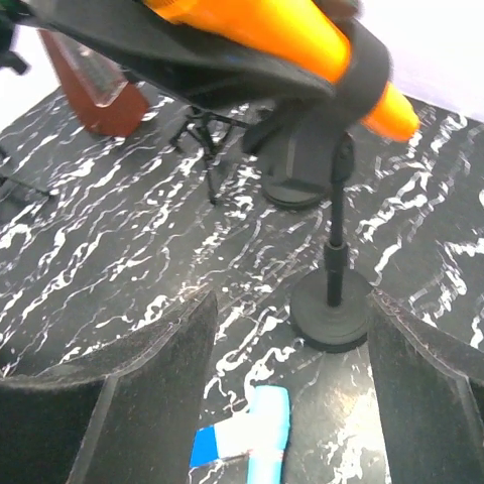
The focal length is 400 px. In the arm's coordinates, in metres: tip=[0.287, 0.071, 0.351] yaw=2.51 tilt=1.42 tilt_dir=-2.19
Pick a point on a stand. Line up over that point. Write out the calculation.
Stand: pixel (333, 253)
Where the gripper would land: (328, 423)
Gap right in the image ≈ 0.017 m
Gap up in the image ≈ 0.126 m
Image right, in the arm's axes = (cos(yaw), sin(yaw)) = (cos(2.51), sin(2.51)) = (-0.807, 0.590)
Image up, in the arm's axes = (-sin(yaw), cos(yaw)) = (-0.590, -0.807)
Move = gap right × image right + gap up × image up = 0.017 × (-0.807, 0.590) + 0.126 × (-0.590, -0.807) = (-0.088, -0.092) m
Target = tip + move = (0.287, 0.071) + (-0.088, -0.092) = (0.199, -0.021) m
Length of the move = √((-0.088)² + (-0.092)²) = 0.127 m
Lined up before moving (within 0.02 m)? 0.127 ≥ 0.02, so no
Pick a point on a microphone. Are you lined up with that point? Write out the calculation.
Microphone: pixel (274, 24)
Where the gripper would land: (328, 423)
Gap right in the image ≈ -0.002 m
Gap up in the image ≈ 0.105 m
Image right, in the arm's axes = (cos(yaw), sin(yaw)) = (cos(2.51), sin(2.51)) = (-0.807, 0.590)
Image up, in the arm's axes = (-sin(yaw), cos(yaw)) = (-0.590, -0.807)
Move = gap right × image right + gap up × image up = -0.002 × (-0.807, 0.590) + 0.105 × (-0.590, -0.807) = (-0.060, -0.086) m
Target = tip + move = (0.287, 0.071) + (-0.060, -0.086) = (0.227, -0.015) m
Length of the move = √((-0.060)² + (-0.086)²) = 0.105 m
Lined up (within 0.02 m)? 0.105 ≥ 0.02, so no
